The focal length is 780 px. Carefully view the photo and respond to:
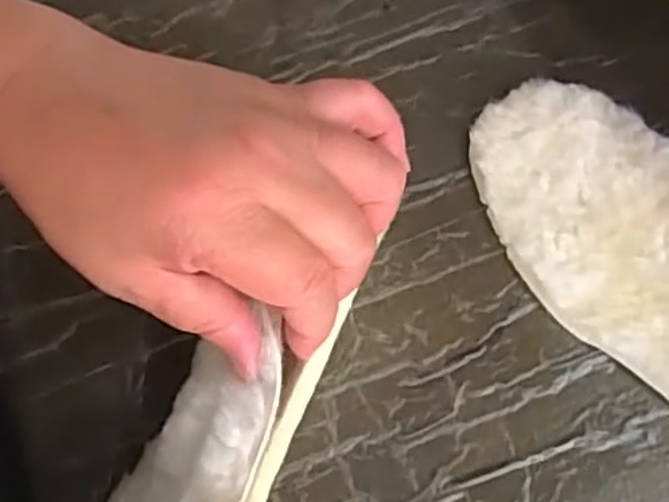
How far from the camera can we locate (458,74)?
37.6cm

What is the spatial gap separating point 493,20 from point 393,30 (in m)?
0.050

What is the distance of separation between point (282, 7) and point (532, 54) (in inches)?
5.12

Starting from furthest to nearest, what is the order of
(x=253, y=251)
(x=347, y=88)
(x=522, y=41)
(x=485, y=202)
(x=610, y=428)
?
1. (x=522, y=41)
2. (x=485, y=202)
3. (x=610, y=428)
4. (x=347, y=88)
5. (x=253, y=251)

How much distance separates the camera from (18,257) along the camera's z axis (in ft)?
1.222

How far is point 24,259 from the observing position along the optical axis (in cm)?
37.2

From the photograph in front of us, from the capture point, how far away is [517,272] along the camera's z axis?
1.100ft

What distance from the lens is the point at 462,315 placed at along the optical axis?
335 mm

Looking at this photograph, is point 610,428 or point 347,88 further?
point 610,428

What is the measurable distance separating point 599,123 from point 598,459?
0.148 meters

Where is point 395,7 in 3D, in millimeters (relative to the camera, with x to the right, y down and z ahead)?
(32, -125, 395)

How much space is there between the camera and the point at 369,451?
32.0 centimetres

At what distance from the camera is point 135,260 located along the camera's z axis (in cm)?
24.4

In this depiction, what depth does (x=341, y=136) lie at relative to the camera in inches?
10.16

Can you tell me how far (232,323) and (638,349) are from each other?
16.3cm

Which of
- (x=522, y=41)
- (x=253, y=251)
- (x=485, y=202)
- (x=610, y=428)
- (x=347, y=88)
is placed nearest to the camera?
(x=253, y=251)

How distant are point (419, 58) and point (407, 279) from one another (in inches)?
4.55

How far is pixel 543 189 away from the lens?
1.105ft

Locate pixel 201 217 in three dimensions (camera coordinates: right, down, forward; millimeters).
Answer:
(-36, -10, 225)

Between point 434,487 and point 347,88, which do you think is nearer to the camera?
point 347,88

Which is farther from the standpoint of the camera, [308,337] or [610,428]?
[610,428]

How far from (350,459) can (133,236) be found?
0.141 metres

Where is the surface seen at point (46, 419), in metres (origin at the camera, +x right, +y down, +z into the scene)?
(-0.117, 0.070, 0.341)
